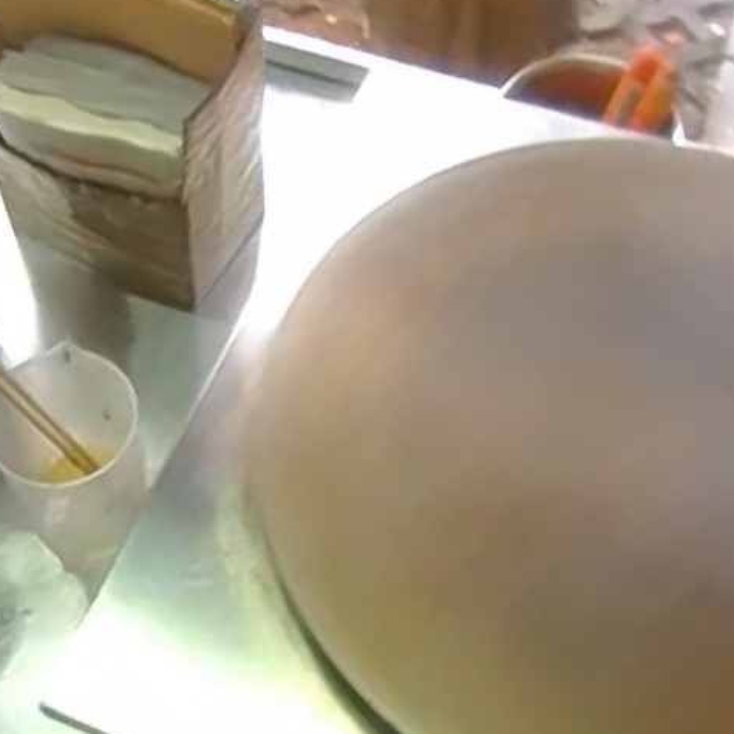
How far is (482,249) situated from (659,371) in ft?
0.399

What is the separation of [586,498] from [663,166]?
0.237 meters

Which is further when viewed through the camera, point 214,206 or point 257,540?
point 214,206

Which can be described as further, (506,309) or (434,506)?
(506,309)

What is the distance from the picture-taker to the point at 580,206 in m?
0.650

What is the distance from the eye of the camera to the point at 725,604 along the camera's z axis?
1.624 feet

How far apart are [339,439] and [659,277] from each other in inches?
8.18

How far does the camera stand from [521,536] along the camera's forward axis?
0.514 m

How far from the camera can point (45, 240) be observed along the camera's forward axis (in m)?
0.893

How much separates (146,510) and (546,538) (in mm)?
206

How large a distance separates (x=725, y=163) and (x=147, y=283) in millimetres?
426

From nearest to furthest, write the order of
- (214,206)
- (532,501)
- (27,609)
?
(532,501), (27,609), (214,206)

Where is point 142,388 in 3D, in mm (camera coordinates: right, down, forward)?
(-183, 18, 867)

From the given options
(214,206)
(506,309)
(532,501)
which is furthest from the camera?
(214,206)

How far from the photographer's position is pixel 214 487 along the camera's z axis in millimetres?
546

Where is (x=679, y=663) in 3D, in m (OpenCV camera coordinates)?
(0.136, 0.130, 0.479)

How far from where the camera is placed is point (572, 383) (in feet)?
1.860

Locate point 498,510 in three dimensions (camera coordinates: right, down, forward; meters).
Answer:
(0.062, 0.069, 0.521)

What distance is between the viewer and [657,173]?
26.03 inches

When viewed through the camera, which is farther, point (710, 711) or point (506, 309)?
point (506, 309)

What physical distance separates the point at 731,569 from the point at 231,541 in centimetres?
23.6

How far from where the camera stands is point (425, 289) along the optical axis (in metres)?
0.602

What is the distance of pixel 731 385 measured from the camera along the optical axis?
56.8 centimetres
